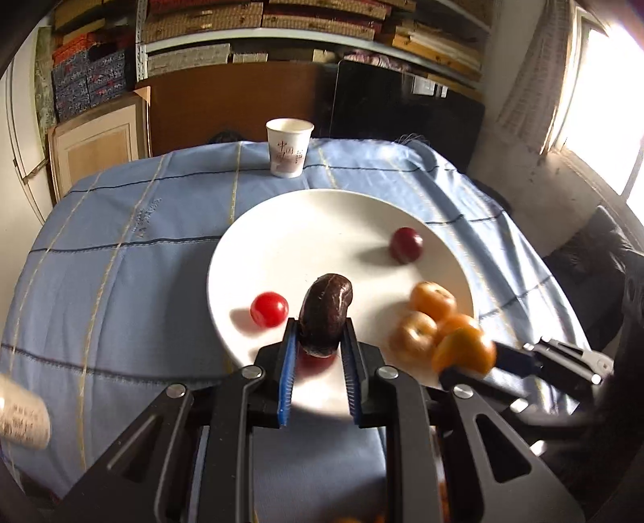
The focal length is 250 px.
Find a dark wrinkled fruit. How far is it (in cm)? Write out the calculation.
Pixel: (327, 300)
Edges: (311, 354), (336, 274)
Span in the image = √((336 - 311)² + (354 - 274)²) = 84 px
Real span ≈ 4.0 cm
Distance = focal length × real span / span in the image = 250 × 4.0 / 84 = 11.9 cm
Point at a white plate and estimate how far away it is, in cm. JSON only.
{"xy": [298, 237], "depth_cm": 27.5}
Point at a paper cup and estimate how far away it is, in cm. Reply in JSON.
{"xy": [289, 135], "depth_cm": 32.0}
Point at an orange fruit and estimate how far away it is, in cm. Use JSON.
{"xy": [468, 349], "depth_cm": 14.2}
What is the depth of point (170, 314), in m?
0.20
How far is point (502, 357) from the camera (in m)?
0.12
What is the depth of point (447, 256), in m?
0.26
